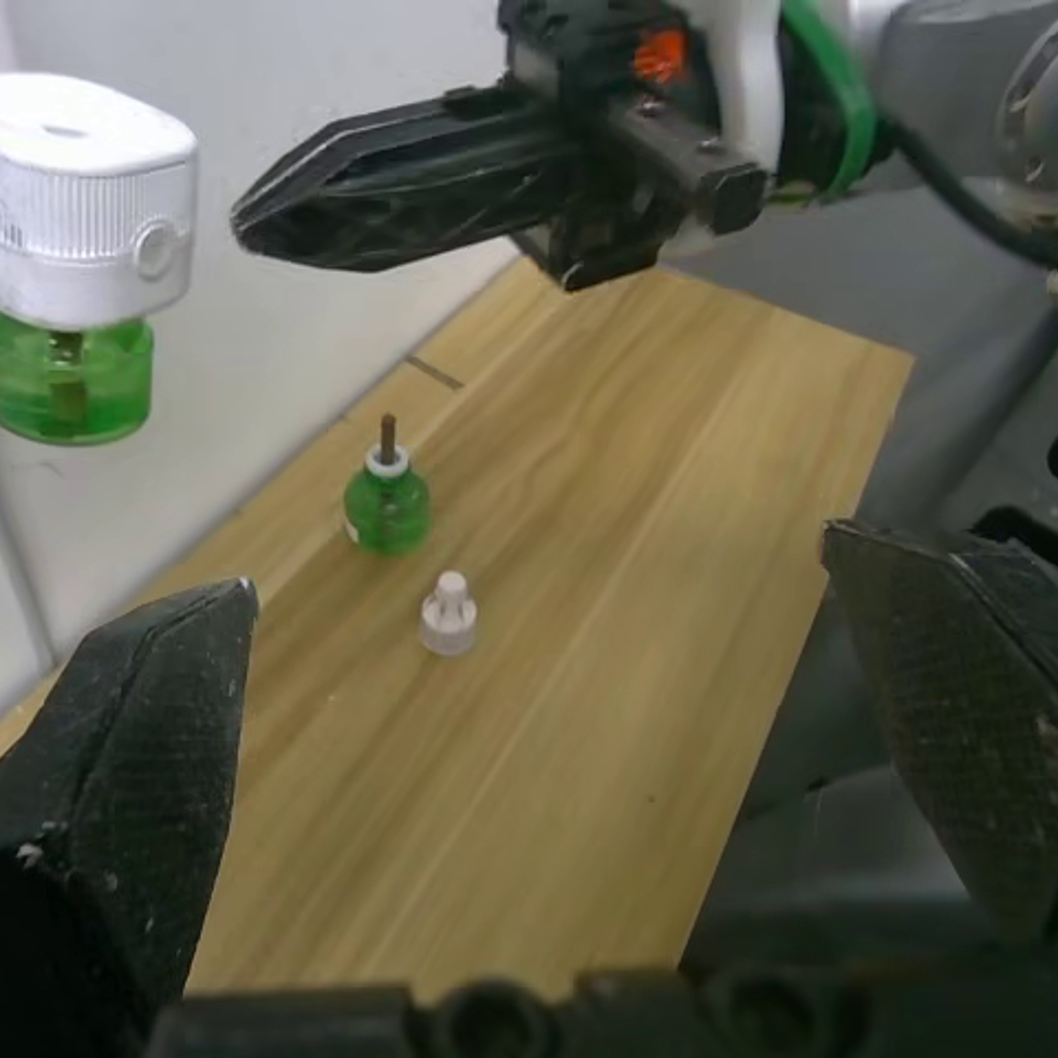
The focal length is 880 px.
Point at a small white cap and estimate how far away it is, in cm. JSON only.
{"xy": [448, 616], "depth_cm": 38.6}
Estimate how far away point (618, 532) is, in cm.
44.6
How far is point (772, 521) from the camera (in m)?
0.461
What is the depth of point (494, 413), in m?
0.503
